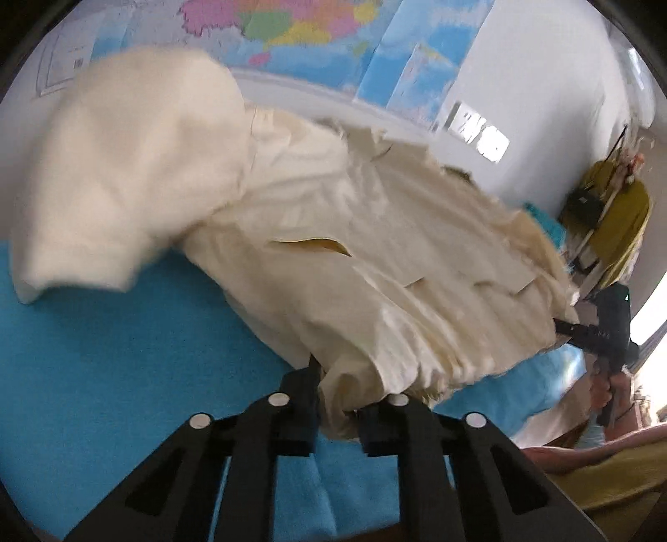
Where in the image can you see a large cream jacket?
(334,234)

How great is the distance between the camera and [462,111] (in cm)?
47.8

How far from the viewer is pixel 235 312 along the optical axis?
0.143 metres

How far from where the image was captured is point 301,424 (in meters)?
0.065

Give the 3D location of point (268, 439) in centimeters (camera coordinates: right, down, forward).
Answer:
(-1.7, 4.0, 5.5)

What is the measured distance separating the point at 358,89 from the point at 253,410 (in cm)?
54.7

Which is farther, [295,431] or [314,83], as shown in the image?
[314,83]

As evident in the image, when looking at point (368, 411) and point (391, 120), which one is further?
point (391, 120)

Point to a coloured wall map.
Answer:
[317,46]

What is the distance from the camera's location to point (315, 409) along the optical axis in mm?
72

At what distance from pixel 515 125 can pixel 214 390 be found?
2.962ft

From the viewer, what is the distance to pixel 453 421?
2.51 inches

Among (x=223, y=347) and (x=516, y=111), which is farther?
(x=516, y=111)

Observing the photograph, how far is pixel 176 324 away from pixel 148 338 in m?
0.020

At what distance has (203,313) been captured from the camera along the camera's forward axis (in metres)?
0.137

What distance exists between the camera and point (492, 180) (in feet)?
2.139

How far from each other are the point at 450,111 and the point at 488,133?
15.9 centimetres

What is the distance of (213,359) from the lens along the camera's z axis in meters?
0.120

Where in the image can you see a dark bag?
(584, 208)

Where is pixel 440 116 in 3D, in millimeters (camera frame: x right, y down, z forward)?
(249, -395, 480)
